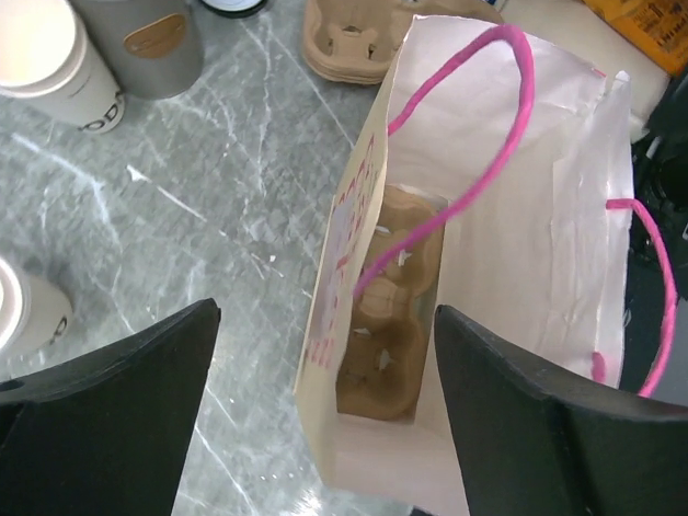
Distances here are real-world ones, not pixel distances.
**Question:** What's the as-the-crow-flies distance from the point at (26, 408) to the point at (683, 299)?
**Answer:** 62.4cm

**Question:** Find the distance between the point at (634, 377) and the camera.
**Answer:** 46.9cm

**Question:** Which of the point at (683, 299) or the point at (26, 408) is the shorter distance from the camera?
**Answer:** the point at (26, 408)

